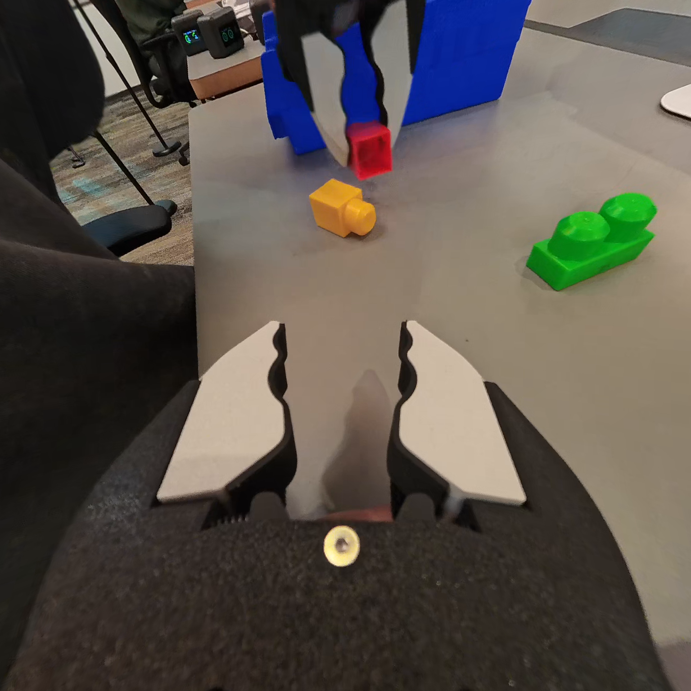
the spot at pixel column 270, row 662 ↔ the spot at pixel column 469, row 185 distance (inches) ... 13.3
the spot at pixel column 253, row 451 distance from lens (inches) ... 2.7
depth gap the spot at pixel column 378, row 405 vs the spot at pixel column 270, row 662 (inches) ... 5.6
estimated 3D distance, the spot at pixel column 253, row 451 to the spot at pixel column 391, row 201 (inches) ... 11.3
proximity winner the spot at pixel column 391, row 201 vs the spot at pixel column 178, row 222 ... spot at pixel column 391, row 201
